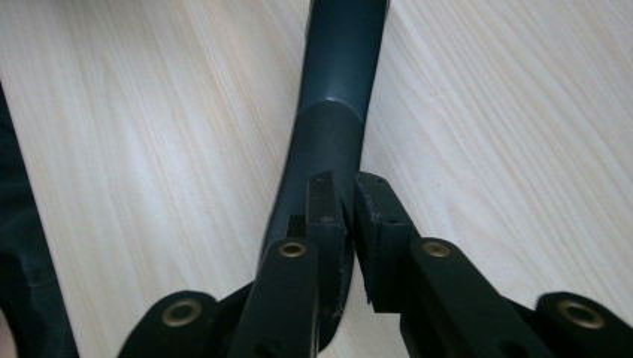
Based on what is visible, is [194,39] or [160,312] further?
[194,39]

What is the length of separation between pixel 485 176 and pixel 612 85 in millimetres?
124

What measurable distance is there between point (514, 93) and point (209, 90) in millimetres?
218

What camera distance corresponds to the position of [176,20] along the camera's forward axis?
0.780 ft

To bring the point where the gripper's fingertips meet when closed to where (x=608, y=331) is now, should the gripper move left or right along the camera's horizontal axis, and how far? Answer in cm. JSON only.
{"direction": "right", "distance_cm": 3.8}

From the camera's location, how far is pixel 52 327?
0.206 metres

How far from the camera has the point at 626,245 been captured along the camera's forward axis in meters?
0.211

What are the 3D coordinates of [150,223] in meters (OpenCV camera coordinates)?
(-0.105, 0.028, 0.205)

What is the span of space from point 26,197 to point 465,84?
0.318 meters

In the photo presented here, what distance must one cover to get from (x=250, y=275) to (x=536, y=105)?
23.1 centimetres

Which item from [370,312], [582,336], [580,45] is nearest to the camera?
[582,336]

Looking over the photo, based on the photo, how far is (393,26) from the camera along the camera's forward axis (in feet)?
0.795

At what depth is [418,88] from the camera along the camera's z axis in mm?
231

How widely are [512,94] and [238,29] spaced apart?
0.205 meters

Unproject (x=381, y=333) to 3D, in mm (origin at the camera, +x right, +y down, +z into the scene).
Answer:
(39, 93, 194)

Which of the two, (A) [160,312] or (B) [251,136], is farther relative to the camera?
(B) [251,136]

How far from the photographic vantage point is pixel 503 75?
236mm

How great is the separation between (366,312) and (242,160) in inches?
4.89

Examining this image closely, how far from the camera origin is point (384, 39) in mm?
239

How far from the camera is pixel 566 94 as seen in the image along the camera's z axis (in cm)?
23.4

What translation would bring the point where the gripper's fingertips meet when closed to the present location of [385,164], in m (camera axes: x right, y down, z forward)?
(0.038, -0.016, 0.106)

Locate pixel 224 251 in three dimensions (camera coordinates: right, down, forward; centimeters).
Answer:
(-5.7, 4.5, 20.2)

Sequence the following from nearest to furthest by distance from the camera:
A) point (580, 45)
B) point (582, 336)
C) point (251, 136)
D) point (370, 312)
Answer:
point (582, 336)
point (370, 312)
point (251, 136)
point (580, 45)

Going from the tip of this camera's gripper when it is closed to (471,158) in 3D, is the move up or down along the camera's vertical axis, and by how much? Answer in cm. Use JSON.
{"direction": "up", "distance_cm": 2.0}

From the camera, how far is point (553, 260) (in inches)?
8.17

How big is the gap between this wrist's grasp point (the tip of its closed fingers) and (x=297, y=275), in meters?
0.054

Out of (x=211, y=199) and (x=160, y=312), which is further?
(x=211, y=199)
